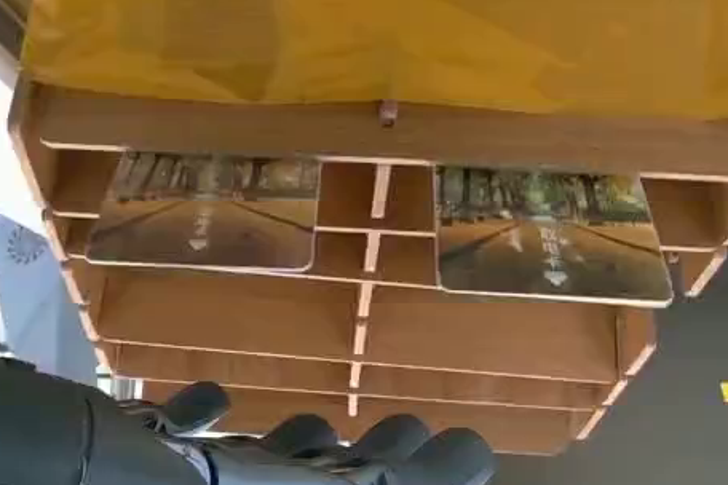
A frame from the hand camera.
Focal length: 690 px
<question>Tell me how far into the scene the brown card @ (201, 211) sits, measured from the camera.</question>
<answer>171 mm.</answer>
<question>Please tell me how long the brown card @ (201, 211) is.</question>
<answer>53 mm.</answer>
